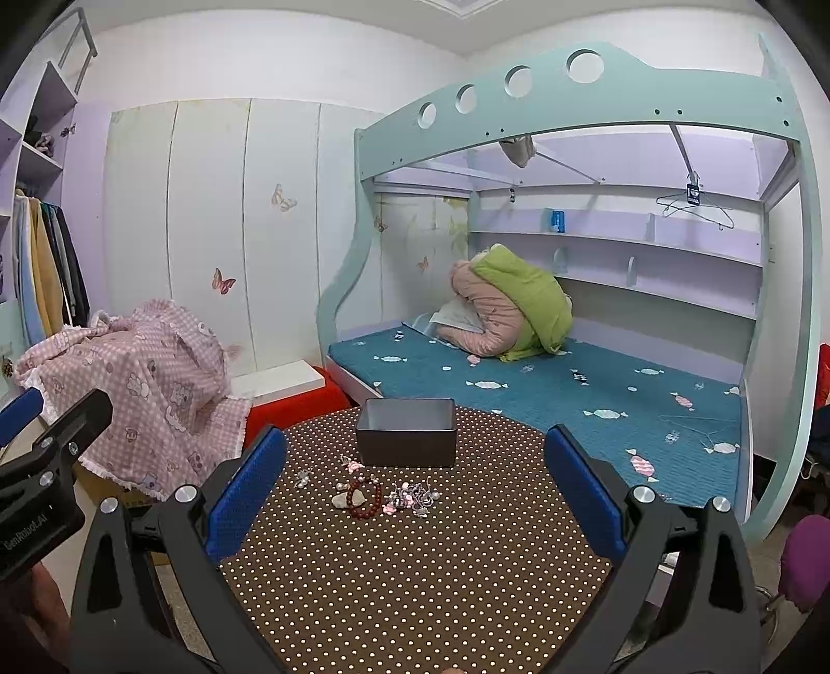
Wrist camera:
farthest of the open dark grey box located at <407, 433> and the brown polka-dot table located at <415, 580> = The open dark grey box.
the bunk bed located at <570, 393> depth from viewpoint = 117 centimetres.
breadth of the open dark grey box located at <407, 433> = 14 centimetres.
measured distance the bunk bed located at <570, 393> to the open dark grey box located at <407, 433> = 99 centimetres.
